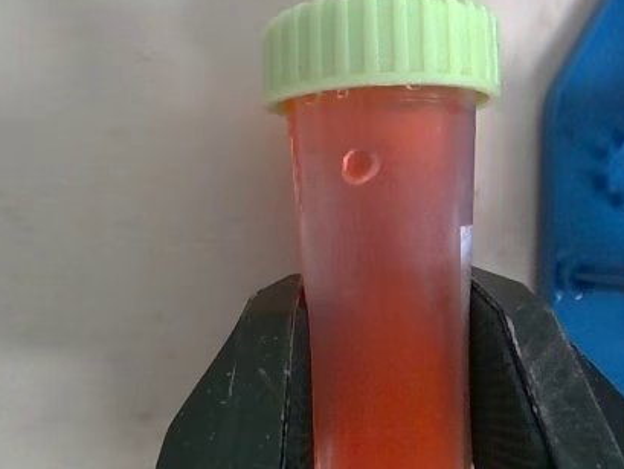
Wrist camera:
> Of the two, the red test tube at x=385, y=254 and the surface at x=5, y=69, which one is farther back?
The surface at x=5, y=69.
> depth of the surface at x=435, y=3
Around 7.4 cm.
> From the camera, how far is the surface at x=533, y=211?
Around 12.4 cm.
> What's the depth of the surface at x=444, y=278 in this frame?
Around 8.0 cm.
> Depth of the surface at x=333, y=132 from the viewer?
Around 7.9 cm.
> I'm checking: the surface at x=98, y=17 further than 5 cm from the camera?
Yes.
